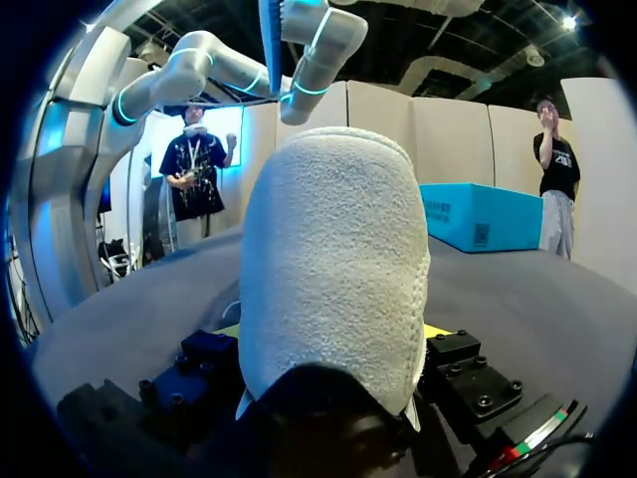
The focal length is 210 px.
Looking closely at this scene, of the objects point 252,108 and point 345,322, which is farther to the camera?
point 252,108

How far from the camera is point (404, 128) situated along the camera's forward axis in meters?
1.60

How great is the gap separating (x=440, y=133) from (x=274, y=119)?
1.62 m

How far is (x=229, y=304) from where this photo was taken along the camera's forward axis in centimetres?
19.9

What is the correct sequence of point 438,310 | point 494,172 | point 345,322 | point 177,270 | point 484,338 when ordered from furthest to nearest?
point 494,172 → point 177,270 → point 438,310 → point 484,338 → point 345,322

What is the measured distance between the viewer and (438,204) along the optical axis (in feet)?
1.56

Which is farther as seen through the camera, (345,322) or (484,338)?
(484,338)

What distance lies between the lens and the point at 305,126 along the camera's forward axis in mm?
1638

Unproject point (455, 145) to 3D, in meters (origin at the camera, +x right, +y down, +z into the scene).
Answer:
(1.139, -0.918, 1.534)

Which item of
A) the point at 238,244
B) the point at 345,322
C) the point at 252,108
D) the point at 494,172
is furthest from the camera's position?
the point at 252,108

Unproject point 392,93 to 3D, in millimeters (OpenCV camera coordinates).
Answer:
(557, -1397, 1495)

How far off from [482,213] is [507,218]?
0.282 feet

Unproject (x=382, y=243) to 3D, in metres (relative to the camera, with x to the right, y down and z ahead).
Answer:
(0.016, -0.001, 0.064)

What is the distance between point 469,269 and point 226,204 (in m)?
2.09

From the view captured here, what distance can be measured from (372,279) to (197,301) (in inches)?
8.76

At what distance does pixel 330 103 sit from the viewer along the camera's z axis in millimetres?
1480

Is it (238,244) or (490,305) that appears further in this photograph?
(238,244)

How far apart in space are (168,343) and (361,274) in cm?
17.7

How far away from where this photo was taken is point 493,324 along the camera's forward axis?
14.4 cm

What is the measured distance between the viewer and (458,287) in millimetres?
227

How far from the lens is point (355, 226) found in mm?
63

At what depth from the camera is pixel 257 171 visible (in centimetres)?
187.0

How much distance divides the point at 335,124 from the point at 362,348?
178.0 cm
